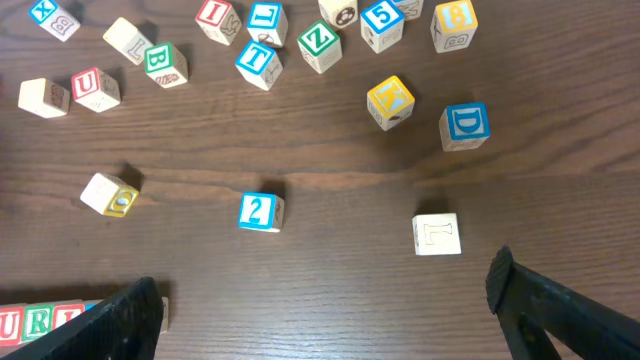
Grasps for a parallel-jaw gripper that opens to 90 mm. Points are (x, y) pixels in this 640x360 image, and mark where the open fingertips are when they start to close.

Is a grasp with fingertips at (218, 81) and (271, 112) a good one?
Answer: No

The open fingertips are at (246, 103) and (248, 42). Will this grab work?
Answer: No

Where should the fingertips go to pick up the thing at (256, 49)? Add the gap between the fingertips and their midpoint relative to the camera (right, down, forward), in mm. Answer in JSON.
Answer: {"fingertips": [[230, 67], [298, 74]], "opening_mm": 74, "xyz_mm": [-54, -109, 326]}

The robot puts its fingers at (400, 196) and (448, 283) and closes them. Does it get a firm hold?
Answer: Yes

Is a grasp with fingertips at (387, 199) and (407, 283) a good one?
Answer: No

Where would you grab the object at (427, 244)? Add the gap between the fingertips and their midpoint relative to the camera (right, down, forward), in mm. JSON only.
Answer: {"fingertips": [[400, 237], [464, 234]], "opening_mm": 51, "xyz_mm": [94, 47, 267]}

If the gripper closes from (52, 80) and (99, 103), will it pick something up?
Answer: No

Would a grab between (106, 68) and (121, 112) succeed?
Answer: Yes

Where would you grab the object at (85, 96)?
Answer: [[103, 64], [108, 124]]

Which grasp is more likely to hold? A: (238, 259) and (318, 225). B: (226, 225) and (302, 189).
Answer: B

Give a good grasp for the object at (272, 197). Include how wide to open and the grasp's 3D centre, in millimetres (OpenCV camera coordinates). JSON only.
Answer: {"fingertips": [[262, 257], [270, 172]], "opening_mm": 77, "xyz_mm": [-45, 32, 293]}

